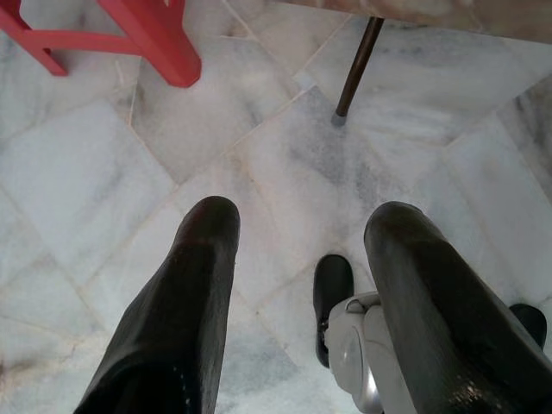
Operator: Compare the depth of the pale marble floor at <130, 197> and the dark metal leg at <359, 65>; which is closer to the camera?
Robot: dark metal leg
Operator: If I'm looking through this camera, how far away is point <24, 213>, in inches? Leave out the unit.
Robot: 28.4
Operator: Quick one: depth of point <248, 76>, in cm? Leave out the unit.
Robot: 70.0
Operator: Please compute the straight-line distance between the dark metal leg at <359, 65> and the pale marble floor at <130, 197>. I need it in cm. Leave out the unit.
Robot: 49.5
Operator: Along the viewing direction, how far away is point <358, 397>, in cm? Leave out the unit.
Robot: 29.3
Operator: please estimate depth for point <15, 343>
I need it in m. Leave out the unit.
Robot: 0.696
